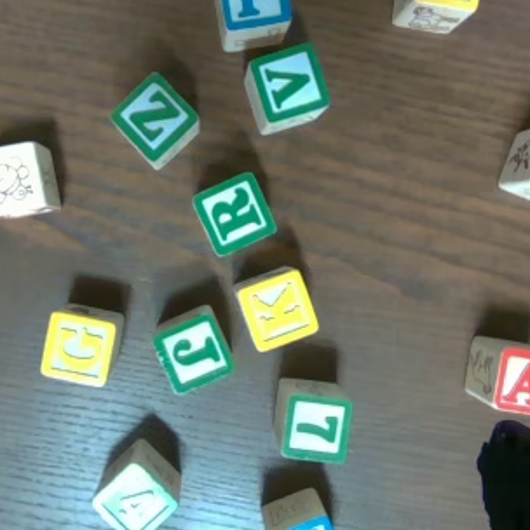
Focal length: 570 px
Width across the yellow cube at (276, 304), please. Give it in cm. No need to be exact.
3
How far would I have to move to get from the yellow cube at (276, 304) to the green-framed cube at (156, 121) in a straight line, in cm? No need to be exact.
10
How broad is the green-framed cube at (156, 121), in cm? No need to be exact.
3
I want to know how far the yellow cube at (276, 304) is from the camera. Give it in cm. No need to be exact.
26
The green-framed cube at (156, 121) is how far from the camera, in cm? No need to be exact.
25
